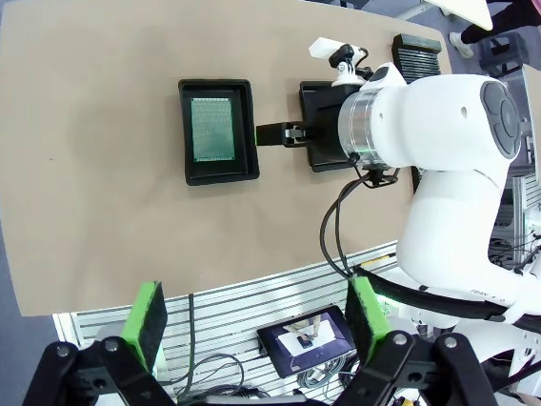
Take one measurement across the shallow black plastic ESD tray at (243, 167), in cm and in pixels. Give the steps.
True span: about 19.1 cm
Edges: (215, 80), (222, 182)
Span in the image = sqrt((222 - 215)^2 + (182 - 80)^2) = 102 px
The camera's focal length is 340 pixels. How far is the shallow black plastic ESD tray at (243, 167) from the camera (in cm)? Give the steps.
Depth = focal length * true span / span in the image = 340 * 19.1 / 102 = 63.7 cm
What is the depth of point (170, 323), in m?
0.734
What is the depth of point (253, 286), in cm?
81.4
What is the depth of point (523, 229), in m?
1.450
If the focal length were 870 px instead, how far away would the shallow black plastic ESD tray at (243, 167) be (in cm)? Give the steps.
Depth = focal length * true span / span in the image = 870 * 19.1 / 102 = 162.9 cm
